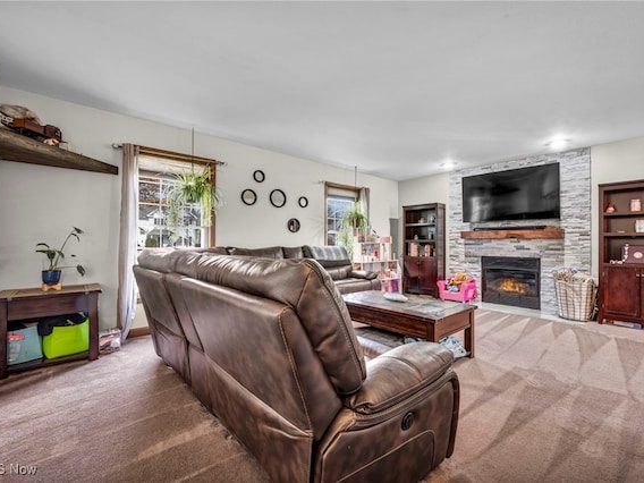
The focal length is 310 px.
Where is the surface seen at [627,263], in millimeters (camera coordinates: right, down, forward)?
(3908, 282, 3806)

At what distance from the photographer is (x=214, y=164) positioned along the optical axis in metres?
4.28

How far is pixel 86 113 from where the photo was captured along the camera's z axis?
11.1ft

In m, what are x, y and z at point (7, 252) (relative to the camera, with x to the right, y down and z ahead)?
(-2.86, 0.10, 3.00)

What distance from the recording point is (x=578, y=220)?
4.40 meters

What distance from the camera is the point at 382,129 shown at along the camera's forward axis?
12.8ft

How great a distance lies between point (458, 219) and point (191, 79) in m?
4.99

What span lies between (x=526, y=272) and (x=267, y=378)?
17.3 ft

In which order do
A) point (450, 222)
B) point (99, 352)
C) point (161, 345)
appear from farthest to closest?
1. point (450, 222)
2. point (99, 352)
3. point (161, 345)

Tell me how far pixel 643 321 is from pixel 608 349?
1300 mm

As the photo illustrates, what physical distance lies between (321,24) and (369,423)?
2241 millimetres

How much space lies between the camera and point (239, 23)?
2.04 metres

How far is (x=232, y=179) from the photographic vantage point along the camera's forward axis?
14.8 ft

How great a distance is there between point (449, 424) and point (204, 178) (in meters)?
3.63

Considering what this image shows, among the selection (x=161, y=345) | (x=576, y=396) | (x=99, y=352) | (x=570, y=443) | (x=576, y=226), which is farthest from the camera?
(x=576, y=226)

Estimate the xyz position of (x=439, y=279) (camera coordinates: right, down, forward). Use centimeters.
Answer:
(229, 74, 597)

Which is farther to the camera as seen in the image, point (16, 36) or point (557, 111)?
point (557, 111)

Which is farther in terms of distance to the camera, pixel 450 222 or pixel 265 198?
pixel 450 222

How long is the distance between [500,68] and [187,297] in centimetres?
281

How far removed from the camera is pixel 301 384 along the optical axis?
0.98 metres

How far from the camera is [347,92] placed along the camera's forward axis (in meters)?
2.92

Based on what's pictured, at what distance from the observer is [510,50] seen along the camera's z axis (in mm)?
2208

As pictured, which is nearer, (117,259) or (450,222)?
(117,259)
